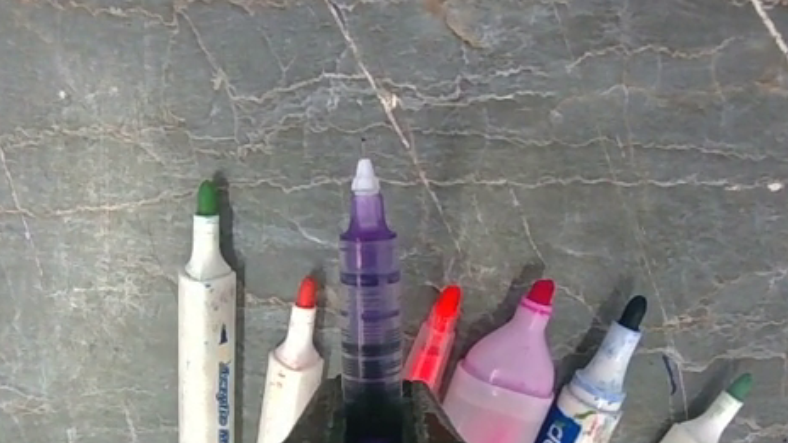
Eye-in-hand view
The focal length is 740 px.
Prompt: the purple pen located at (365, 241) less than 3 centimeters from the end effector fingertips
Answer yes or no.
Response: No.

